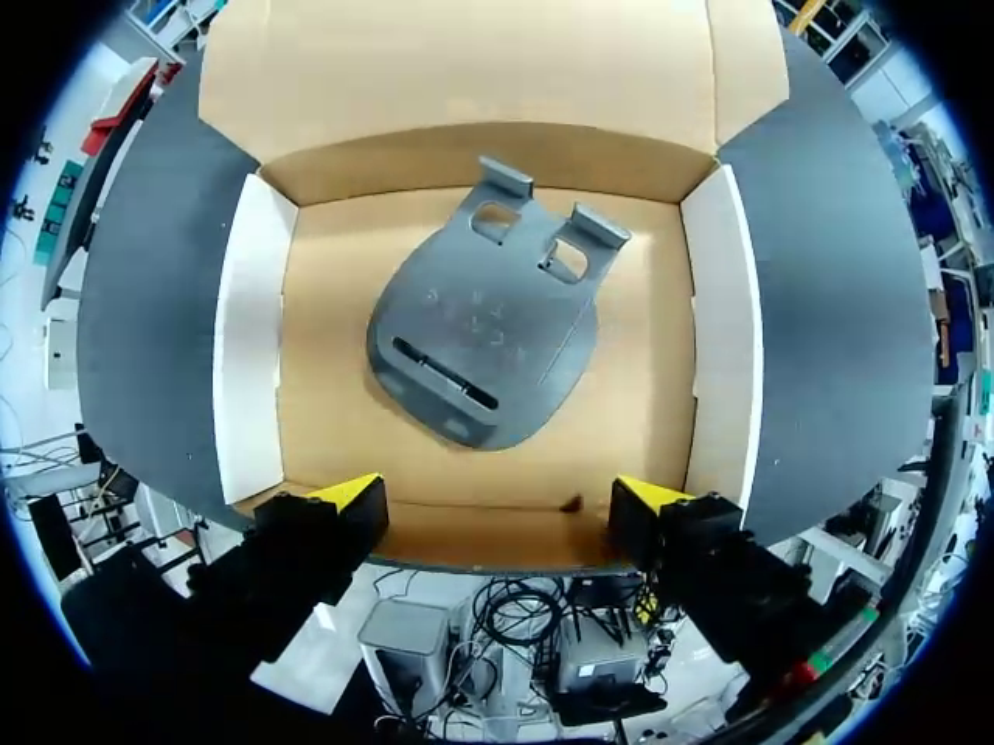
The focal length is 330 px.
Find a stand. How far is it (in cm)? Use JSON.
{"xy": [491, 332], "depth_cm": 10.5}
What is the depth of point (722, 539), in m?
0.054
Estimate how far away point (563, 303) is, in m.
0.104
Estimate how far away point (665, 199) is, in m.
0.120
